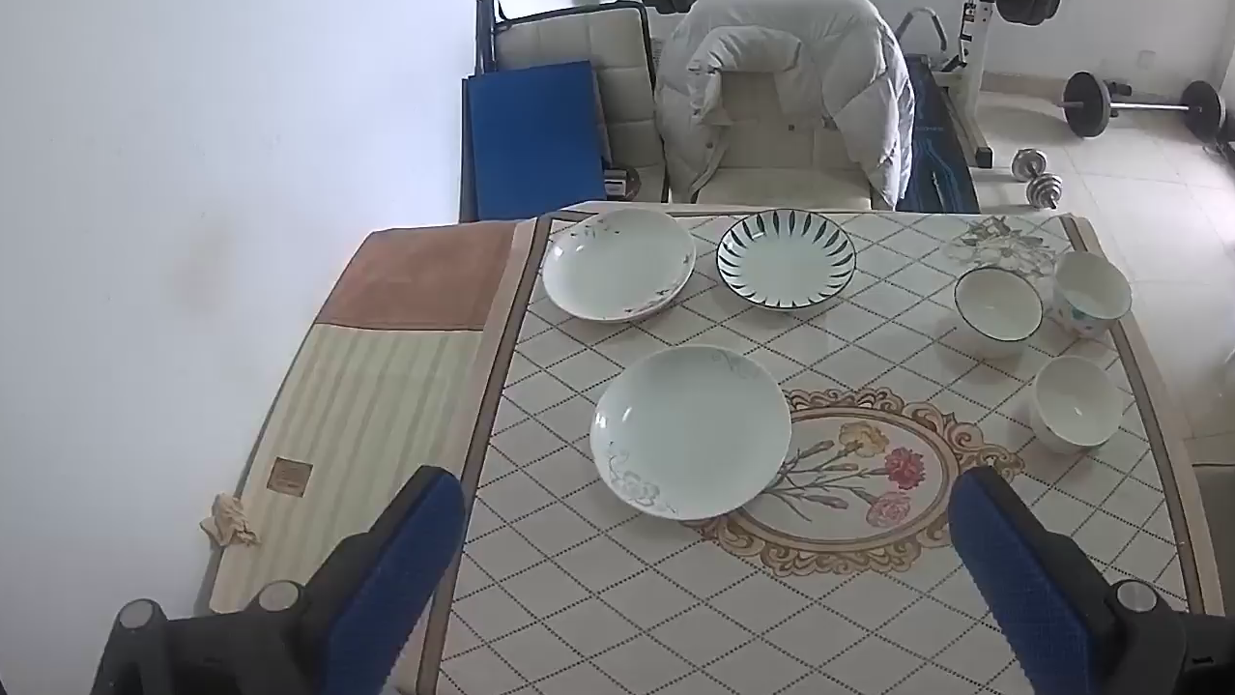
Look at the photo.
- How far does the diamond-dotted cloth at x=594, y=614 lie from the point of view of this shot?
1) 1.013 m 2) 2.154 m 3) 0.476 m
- 3
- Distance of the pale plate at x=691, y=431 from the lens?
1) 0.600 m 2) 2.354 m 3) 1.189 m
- 1
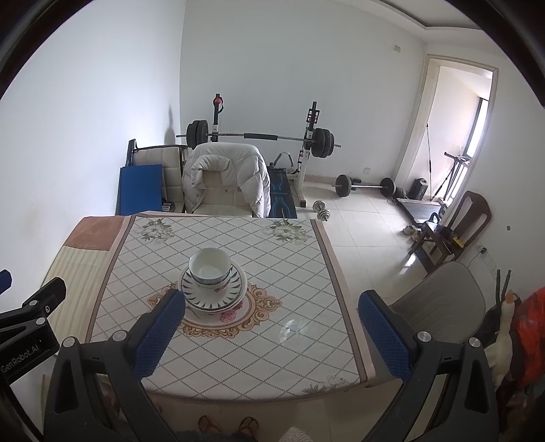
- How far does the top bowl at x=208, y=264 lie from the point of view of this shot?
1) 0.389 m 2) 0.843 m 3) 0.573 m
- 3
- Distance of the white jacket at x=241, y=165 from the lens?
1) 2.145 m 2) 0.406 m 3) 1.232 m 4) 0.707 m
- 3
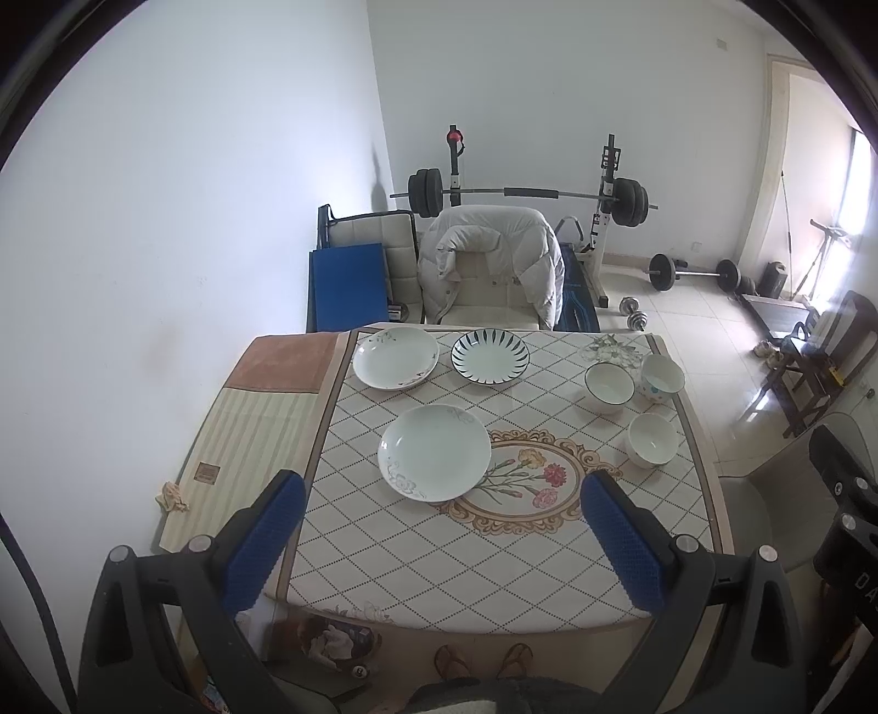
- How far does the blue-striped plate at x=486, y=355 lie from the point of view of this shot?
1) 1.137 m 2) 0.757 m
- 2
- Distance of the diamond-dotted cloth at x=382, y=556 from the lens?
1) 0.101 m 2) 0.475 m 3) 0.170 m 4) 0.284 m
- 2
